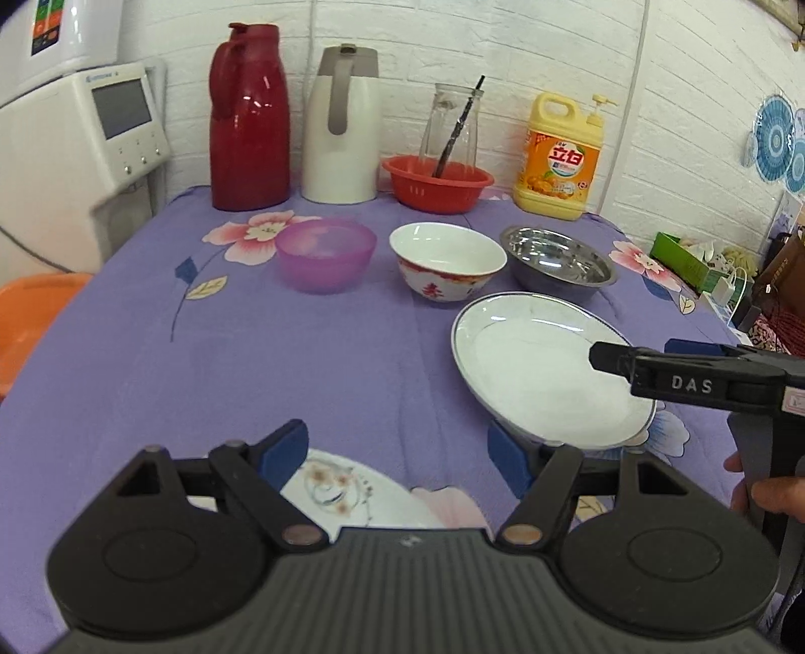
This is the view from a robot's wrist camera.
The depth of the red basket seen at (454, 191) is 53.9 centimetres.
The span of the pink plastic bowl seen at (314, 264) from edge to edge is 8.9 centimetres.
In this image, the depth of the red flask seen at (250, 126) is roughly 45.2 centimetres.
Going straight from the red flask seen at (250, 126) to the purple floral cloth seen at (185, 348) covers 37.3 centimetres.
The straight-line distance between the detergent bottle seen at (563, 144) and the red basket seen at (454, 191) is 24.4 centimetres.
